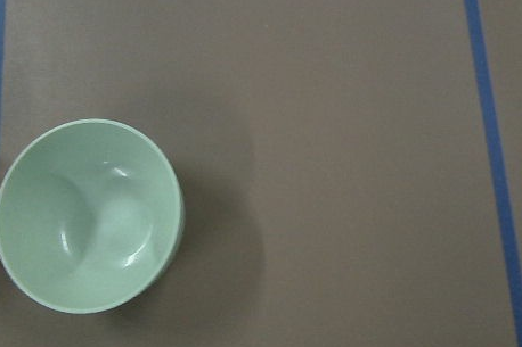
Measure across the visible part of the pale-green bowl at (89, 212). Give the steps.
True size ~ 13.3 cm
Edge pixels: (7, 269), (168, 162)
Apparent size = sqrt((168 - 7)**2 + (269 - 162)**2) = 193 px
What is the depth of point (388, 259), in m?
0.39
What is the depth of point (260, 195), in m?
0.41
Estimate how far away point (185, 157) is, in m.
0.42
